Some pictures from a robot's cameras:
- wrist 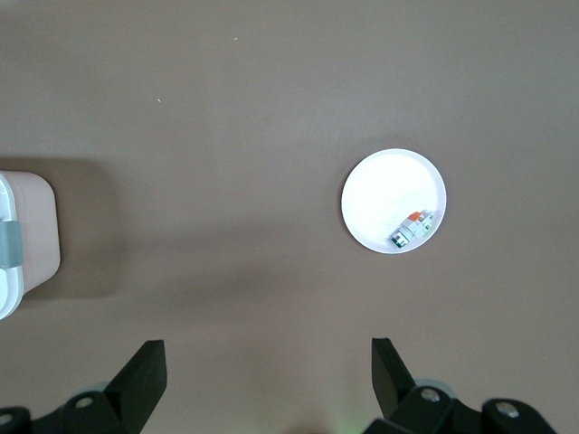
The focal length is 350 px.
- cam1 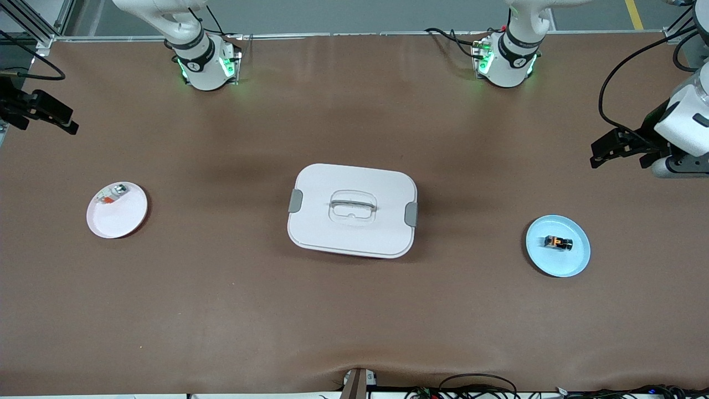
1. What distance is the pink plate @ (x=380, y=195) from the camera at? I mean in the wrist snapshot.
62.5 cm
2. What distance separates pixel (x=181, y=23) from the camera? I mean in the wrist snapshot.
58.3 cm
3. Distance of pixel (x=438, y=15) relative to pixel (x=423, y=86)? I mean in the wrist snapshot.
11.7 cm
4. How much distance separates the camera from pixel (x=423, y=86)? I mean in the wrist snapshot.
60.4 cm
